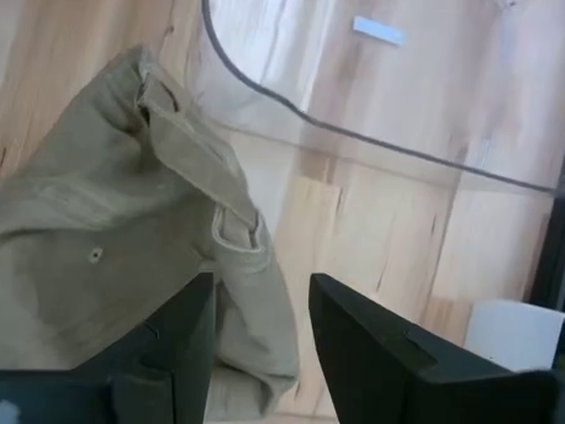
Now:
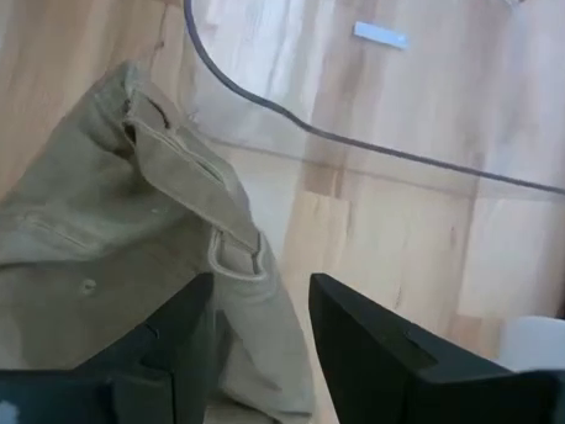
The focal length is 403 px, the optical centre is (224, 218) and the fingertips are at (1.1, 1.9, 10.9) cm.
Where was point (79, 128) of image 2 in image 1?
[92, 106]
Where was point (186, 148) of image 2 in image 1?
[195, 131]
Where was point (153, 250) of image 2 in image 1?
[159, 223]
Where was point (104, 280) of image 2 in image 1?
[112, 249]
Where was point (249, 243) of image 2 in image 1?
[249, 220]
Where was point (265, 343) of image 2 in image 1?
[258, 308]
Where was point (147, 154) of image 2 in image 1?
[160, 135]
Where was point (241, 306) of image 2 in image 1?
[239, 275]
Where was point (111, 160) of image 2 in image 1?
[121, 138]
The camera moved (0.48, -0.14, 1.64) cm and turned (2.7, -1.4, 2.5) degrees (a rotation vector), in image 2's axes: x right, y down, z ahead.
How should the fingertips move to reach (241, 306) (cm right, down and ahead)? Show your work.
Match in image 1: (239, 275)
Lens distortion: small
With the camera's turn undone = (239, 275) rotated by (-2.7, 1.4, -2.5) degrees = (252, 294)
Parallax in y = 294 - 306 = -12 px
Pixels from centre = 294 - 218 = 76 px
Depth = (focal length · move down - pixels from centre · move ahead) / parallax = (403 · (-0.14) - 76 · 1.64) / (-12) = (-56.42 - 124.64) / (-12) = -181.06 / (-12) = 15.1 cm
Right of the camera = (x - centre x) · depth / focal length = (241 - 224) · 15.1 / 403 = 0.6 cm
Down from the camera = (y - centre y) · depth / focal length = (306 - 218) · 15.1 / 403 = 3.3 cm
From the fingertips = (right, down, depth) - fingertips = (0.6, 3.3, 15.1) - (1.1, 1.9, 10.9) = (-0.5, 1.4, 4.2) cm
Between the fingers? no
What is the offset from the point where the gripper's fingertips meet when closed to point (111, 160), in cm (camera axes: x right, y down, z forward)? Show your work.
Match in image 1: (121, 138)
Lens distortion: small
With the camera's turn undone = (121, 138) rotated by (-2.7, 1.4, -2.5) degrees = (129, 162)
Parallax in x = 129 - 111 = 18 px
Pixels from centre = 129 - 224 = -95 px
Depth = (focal length · move right - pixels from centre · move ahead) / parallax = (403 · 0.48 - (-95) · 1.64) / 18 = (193.44 - (-155.8)) / 18 = 349.24 / 18 = 19.4 cm
Right of the camera = (x - centre x) · depth / focal length = (111 - 224) · 19.4 / 403 = -5.4 cm
Down from the camera = (y - centre y) · depth / focal length = (160 - 218) · 19.4 / 403 = -2.8 cm
From the fingertips = (right, down, depth) - fingertips = (-5.4, -2.8, 19.4) - (1.1, 1.9, 10.9) = (-6.5, -4.7, 8.5) cm
Between the fingers? no
